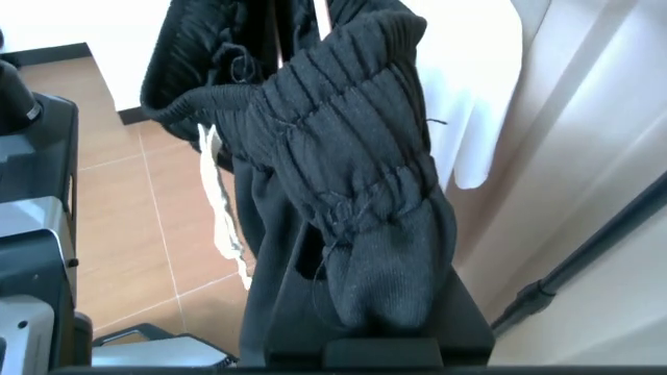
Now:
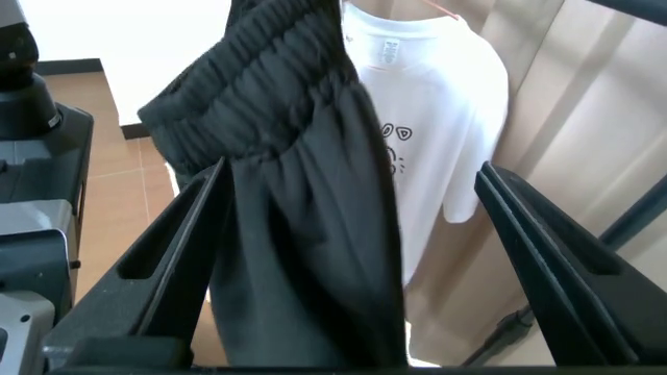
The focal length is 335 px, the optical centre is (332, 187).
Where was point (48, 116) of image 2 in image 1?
[26, 108]
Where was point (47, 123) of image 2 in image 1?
[26, 116]
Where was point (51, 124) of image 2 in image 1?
[31, 116]
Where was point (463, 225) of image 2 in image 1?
[476, 190]
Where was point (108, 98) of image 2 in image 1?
[101, 83]
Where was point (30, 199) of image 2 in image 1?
[16, 198]
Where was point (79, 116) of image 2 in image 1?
[61, 105]
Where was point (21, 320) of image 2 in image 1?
[18, 326]
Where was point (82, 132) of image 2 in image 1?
[66, 122]
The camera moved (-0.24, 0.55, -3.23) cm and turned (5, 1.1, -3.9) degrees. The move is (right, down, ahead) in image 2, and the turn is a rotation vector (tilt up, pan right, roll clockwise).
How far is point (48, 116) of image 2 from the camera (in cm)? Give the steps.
Same point in image 1: (26, 108)
Lens distortion: too large to triangulate
Depth ~ 46.7 cm
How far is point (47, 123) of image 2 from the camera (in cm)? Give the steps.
Same point in image 1: (26, 116)
Lens distortion: too large to triangulate
Depth ~ 46.7 cm
